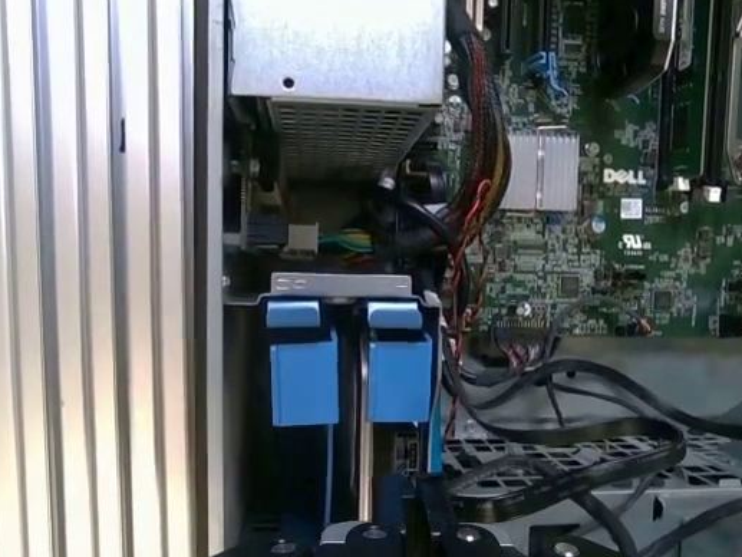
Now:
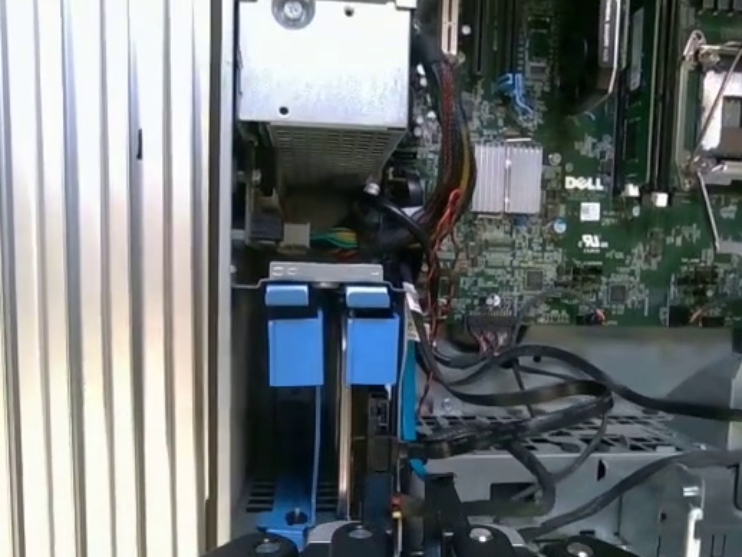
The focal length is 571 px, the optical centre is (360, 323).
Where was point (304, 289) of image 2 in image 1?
[315, 306]
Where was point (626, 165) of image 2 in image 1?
[674, 156]
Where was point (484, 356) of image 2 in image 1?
[514, 373]
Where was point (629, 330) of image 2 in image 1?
[674, 342]
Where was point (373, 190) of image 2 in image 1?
[389, 185]
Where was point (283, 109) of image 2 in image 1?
[287, 81]
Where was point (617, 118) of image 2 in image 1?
[662, 102]
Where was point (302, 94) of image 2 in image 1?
[311, 62]
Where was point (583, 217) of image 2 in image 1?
[623, 215]
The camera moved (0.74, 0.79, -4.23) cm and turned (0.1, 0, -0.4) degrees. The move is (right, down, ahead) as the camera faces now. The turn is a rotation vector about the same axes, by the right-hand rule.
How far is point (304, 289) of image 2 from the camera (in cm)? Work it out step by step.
Same point in image 1: (315, 306)
Lens distortion: small
With the camera's turn undone = (315, 306) rotated by (-0.1, 0, 0.4) degrees = (315, 307)
Shift in y = 307 - 289 = 18 px
Pixels from centre = 307 - 323 = -16 px
Depth = (focal length * move down - pixels from centre * move ahead) / shift = (571 * 0.79 - (-16) * (-4.23)) / 18 = (451.09 - 67.68) / 18 = 383.41 / 18 = 21.3 cm
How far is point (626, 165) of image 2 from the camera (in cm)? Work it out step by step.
Same point in image 1: (674, 156)
Lens distortion: small
With the camera's turn undone = (674, 156) rotated by (-0.1, 0, 0.4) degrees = (675, 159)
Shift in x = 675 - 626 = 49 px
Pixels from centre = 675 - 360 = 315 px
Depth = (focal length * move right - pixels from centre * move ahead) / shift = (571 * 0.74 - 315 * (-4.23)) / 49 = (422.54 - (-1332.45)) / 49 = 1754.99 / 49 = 35.8 cm
